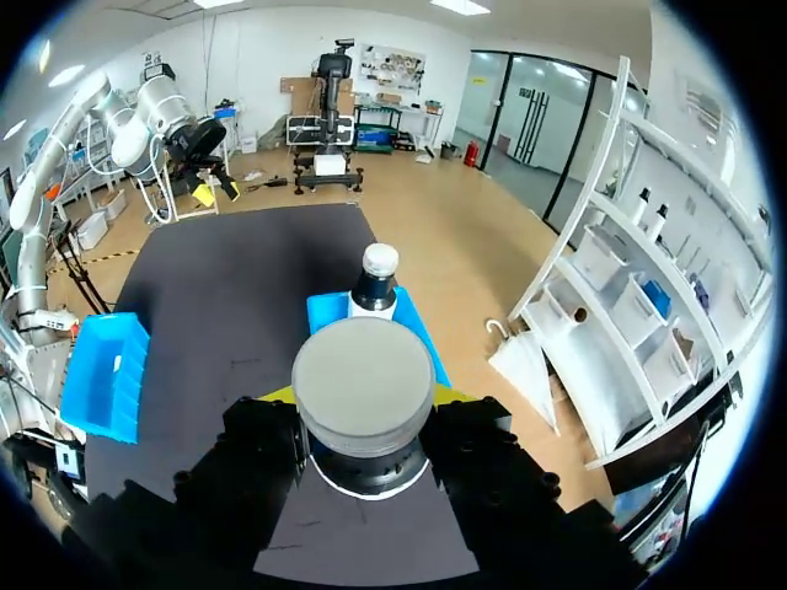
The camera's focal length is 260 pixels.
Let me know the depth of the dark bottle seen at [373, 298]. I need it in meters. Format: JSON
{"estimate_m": 0.321}
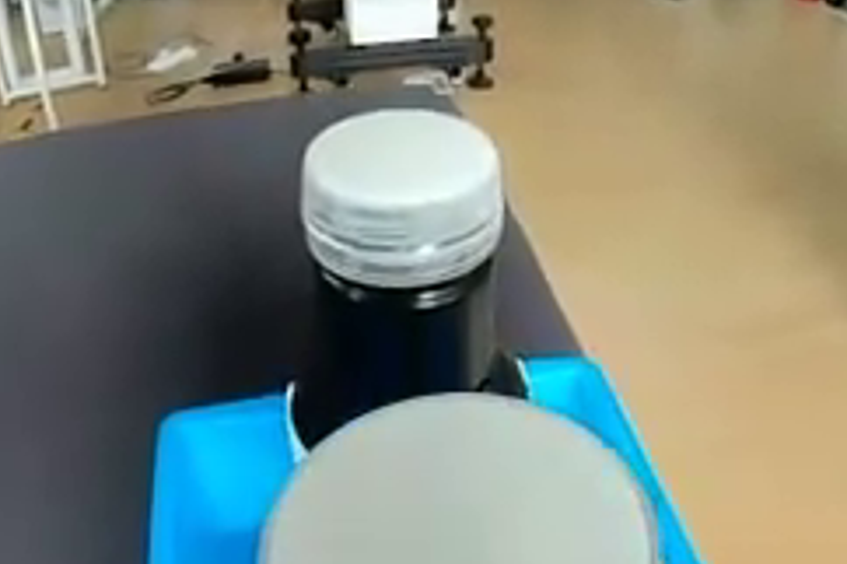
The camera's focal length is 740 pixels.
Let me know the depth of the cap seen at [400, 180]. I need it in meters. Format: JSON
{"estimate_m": 0.135}
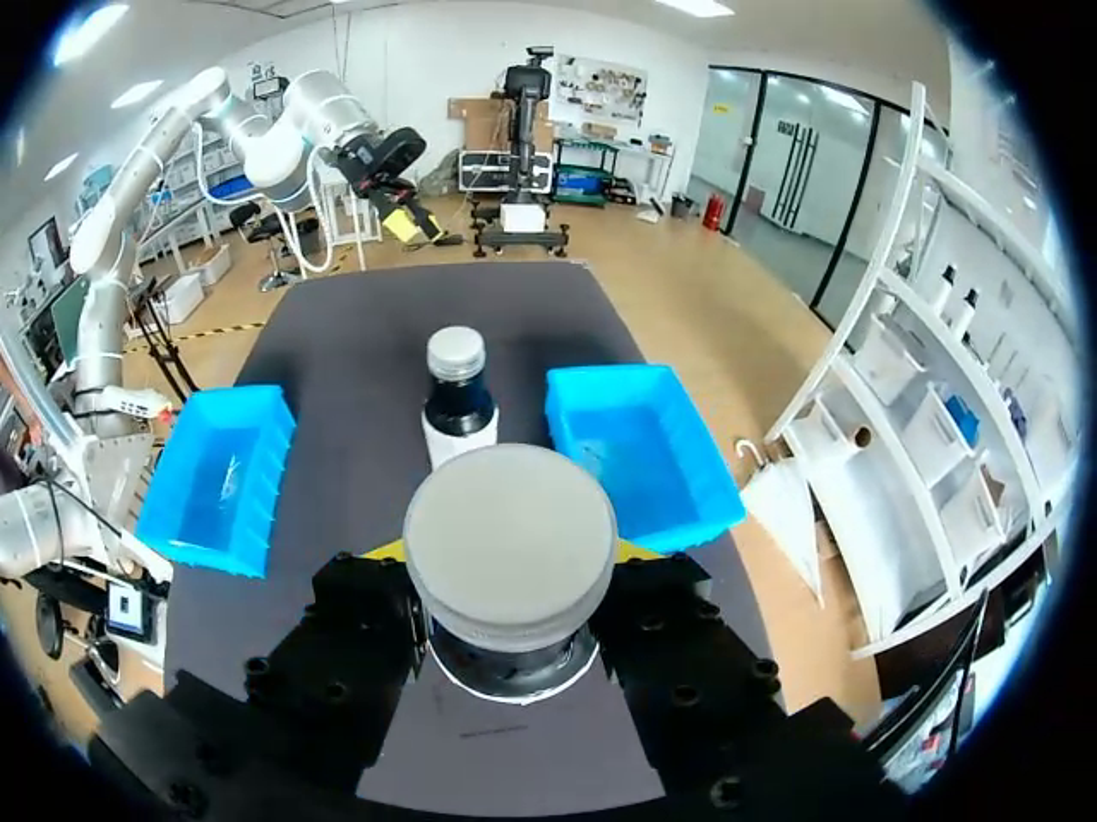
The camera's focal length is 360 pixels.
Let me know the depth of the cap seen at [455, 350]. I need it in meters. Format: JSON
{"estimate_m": 0.246}
